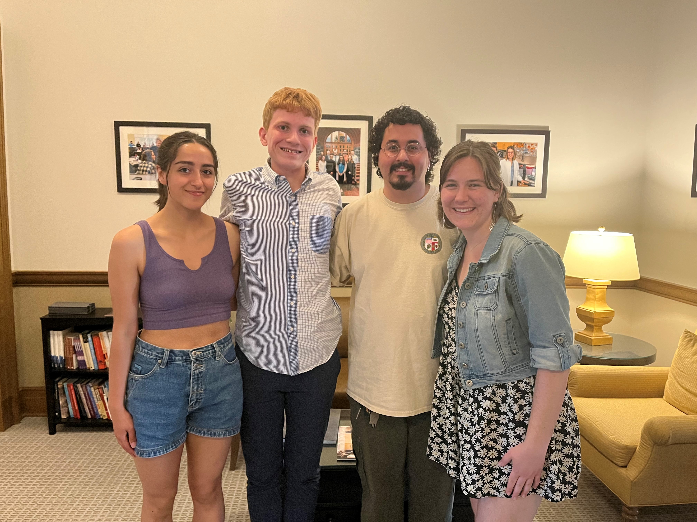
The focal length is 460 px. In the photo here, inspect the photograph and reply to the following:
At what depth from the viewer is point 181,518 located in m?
2.21

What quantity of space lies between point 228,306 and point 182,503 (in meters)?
1.40

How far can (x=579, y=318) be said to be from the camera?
10.7ft

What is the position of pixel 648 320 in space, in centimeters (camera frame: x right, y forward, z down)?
(223, 343, 44)

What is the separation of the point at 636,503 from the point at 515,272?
4.98 feet

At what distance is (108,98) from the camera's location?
10.6 ft

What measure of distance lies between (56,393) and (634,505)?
3.43 meters

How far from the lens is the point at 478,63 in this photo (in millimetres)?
3336

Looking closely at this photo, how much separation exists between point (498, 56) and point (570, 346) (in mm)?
2773

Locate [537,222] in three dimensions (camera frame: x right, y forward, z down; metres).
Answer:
(1.44, 3.51, -0.30)

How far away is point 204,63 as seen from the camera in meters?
3.23

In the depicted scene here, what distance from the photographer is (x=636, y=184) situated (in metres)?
3.51

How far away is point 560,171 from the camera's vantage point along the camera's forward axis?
348 centimetres

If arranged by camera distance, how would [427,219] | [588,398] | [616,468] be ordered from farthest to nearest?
[588,398], [616,468], [427,219]

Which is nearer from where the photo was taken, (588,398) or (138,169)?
(588,398)

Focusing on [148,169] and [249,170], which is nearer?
[249,170]

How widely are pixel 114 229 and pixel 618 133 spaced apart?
3.80 metres

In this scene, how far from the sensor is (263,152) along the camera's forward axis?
334cm

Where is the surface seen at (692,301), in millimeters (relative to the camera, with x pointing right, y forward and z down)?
(2198, 2945, 258)

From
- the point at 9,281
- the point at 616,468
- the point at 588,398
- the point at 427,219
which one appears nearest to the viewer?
the point at 427,219

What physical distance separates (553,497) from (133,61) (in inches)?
138

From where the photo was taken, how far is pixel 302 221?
5.29 ft

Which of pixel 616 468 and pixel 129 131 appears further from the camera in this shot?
pixel 129 131
